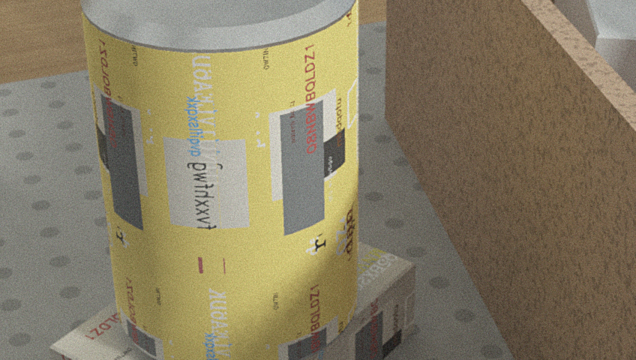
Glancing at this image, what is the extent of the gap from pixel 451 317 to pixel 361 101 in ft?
0.53

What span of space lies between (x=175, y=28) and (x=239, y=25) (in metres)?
0.02

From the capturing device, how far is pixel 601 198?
0.33m

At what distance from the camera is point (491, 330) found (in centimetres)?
43.6

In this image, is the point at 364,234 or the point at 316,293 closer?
the point at 316,293

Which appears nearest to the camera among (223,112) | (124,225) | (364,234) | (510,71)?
(223,112)

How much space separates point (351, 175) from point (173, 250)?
0.178 feet

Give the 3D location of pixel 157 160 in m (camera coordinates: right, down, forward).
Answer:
(-0.042, -0.005, 0.334)

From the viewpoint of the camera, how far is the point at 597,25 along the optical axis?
1.370 feet

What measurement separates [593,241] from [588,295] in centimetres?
1.8

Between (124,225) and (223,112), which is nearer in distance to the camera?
(223,112)

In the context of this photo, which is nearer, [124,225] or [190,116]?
[190,116]

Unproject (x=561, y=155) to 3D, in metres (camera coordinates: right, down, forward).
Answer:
(0.068, -0.007, 0.358)

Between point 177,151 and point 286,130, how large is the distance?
0.094 feet

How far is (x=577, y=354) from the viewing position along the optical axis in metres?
0.36

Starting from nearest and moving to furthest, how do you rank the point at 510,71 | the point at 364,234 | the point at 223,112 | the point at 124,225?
the point at 223,112 → the point at 124,225 → the point at 510,71 → the point at 364,234

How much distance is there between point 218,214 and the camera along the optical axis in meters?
0.34

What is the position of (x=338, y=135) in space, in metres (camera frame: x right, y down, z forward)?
(0.006, -0.012, 0.346)

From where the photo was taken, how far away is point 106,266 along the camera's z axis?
1.548 feet

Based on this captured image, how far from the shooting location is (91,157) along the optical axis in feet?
1.77

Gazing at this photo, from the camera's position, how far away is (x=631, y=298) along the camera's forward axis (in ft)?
1.05

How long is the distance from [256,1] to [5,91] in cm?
29.4

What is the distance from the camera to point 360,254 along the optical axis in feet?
1.39
